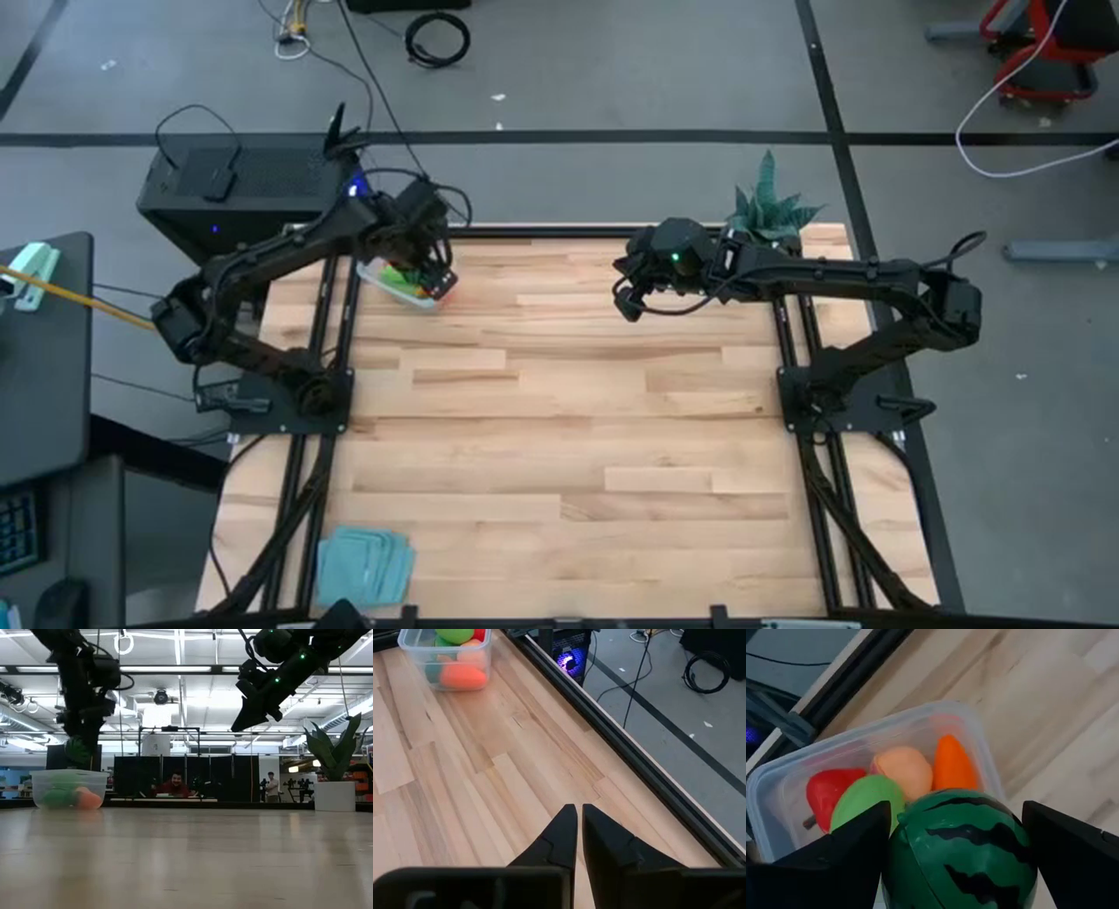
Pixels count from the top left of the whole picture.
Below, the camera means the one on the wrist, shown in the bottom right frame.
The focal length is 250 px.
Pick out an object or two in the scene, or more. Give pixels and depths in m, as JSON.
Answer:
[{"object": "tupperware", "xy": [778, 780], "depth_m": 0.190}, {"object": "striped ball", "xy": [959, 849], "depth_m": 0.076}]

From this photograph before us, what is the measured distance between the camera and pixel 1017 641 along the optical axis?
229 mm

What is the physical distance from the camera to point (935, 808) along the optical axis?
0.285 feet

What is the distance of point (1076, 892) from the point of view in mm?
72

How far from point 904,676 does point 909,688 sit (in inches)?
0.53

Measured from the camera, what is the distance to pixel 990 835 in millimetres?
80

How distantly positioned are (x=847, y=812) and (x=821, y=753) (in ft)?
0.15

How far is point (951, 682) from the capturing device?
24.0 centimetres

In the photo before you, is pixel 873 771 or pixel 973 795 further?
pixel 873 771

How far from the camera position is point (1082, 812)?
0.23m

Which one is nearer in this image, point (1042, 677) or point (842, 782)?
point (842, 782)

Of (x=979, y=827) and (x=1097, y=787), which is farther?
(x=1097, y=787)

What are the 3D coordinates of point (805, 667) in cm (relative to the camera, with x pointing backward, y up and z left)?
(-115.3, 46.4, 58.1)

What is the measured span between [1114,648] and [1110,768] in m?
0.11

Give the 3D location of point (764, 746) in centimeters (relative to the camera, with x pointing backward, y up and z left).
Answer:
(-27.0, 2.4, 18.0)

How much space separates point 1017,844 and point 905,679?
0.675 ft

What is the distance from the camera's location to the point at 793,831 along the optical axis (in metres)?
0.21

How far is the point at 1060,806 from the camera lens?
22.8cm
